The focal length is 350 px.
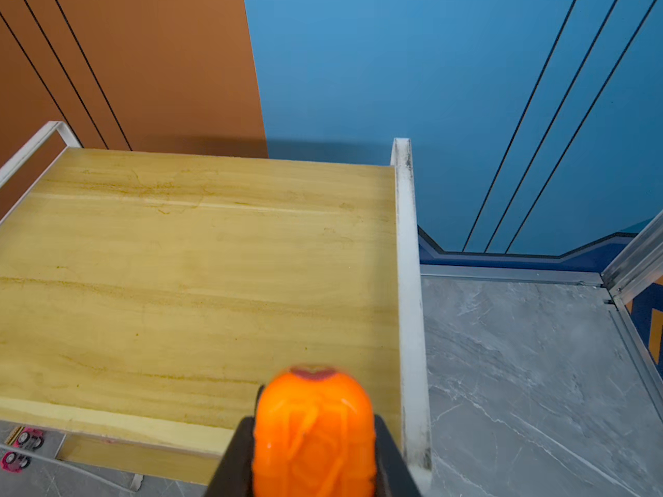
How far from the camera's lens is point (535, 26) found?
357 millimetres

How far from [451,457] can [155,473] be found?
350mm

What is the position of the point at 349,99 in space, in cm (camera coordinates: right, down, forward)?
(2.0, -17.1, 42.1)

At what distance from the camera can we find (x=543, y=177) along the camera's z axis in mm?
505

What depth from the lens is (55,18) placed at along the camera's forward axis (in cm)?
35.6

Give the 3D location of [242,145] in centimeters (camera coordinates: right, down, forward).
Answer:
(-12.5, -13.5, 47.7)

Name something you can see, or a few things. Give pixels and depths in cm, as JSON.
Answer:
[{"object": "orange toy car", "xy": [313, 451], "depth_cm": 7.0}]

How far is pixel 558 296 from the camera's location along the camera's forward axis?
1.965ft

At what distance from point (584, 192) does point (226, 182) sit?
51.4 cm

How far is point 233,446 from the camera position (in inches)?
3.19

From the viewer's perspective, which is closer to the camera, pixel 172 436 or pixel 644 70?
pixel 172 436

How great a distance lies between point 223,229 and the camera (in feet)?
0.779

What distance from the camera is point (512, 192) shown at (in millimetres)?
527

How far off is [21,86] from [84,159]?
26.2cm

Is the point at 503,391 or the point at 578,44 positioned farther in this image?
the point at 503,391

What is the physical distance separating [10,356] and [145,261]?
0.270 feet

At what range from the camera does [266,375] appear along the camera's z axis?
18.1cm

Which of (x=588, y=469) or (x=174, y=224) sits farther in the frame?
(x=588, y=469)
